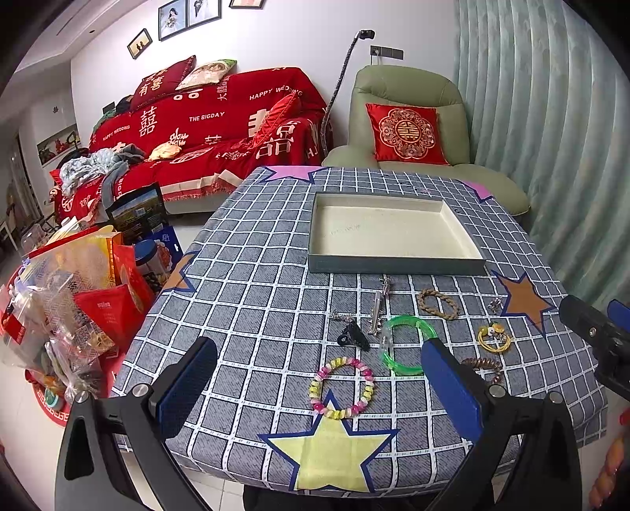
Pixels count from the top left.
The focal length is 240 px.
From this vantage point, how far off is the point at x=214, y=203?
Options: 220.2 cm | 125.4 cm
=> 125.4 cm
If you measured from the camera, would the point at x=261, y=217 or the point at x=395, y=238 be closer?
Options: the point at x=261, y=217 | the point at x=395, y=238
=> the point at x=395, y=238
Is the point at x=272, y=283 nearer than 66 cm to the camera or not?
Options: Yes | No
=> Yes
